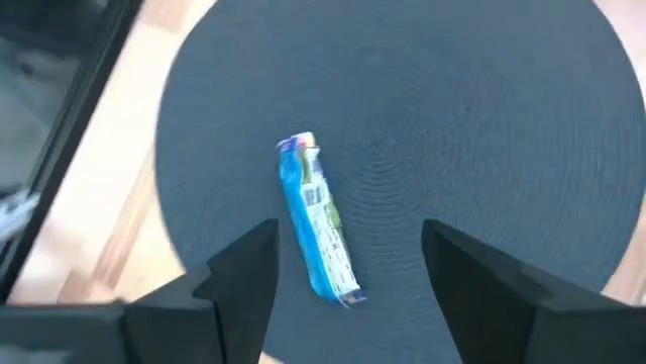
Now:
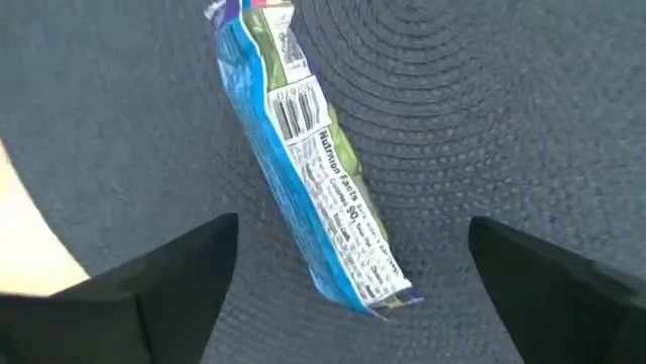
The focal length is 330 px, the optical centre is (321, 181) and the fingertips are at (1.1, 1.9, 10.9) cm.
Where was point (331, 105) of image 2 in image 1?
[331, 193]
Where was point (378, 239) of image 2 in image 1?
[345, 260]
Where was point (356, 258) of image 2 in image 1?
[333, 268]
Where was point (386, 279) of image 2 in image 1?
[346, 281]
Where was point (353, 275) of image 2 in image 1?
[331, 278]
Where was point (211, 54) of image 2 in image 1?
[276, 162]
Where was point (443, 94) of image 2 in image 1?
[386, 194]
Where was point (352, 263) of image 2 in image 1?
[331, 271]
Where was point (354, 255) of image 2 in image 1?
[332, 267]
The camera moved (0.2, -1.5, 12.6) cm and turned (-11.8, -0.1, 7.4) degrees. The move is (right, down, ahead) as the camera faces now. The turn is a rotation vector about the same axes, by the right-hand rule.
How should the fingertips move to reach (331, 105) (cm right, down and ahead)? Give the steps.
Match in image 1: (331, 193)
Lens distortion: small, but the shift is too small to rely on once the turn is undone
Depth by eye: about 12.9 cm
Right of the camera = (x - centre x) * depth / focal length = (331 - 321) * 12.9 / 330 = 0.4 cm
Down from the camera = (y - centre y) * depth / focal length = (105 - 181) * 12.9 / 330 = -3.0 cm
From the fingertips = (right, down, depth) - fingertips = (0.4, -3.0, 12.9) - (1.1, 1.9, 10.9) = (-0.7, -4.9, 2.0) cm
Between the fingers? no
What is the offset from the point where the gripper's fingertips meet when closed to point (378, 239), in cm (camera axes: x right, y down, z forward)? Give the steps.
Match in image 1: (345, 260)
Lens distortion: small
With the camera's turn undone = (345, 260) rotated by (11.8, 0.1, -7.4) degrees = (350, 187)
Disparity in y = 187 - 239 = -52 px
Pixels from centre = 187 - 181 = 6 px
Depth = (focal length * move down - pixels from centre * move ahead) / disparity = (330 * (-1.5) - 6 * 12.6) / (-52) = (-495 - 75.6) / (-52) = -570.6 / (-52) = 11.0 cm
Right of the camera = (x - centre x) * depth / focal length = (378 - 321) * 11.0 / 330 = 1.9 cm
Down from the camera = (y - centre y) * depth / focal length = (239 - 181) * 11.0 / 330 = 1.9 cm
From the fingertips = (right, down, depth) - fingertips = (1.9, 1.9, 11.0) - (1.1, 1.9, 10.9) = (0.8, 0.0, 0.1) cm
Between the fingers? yes
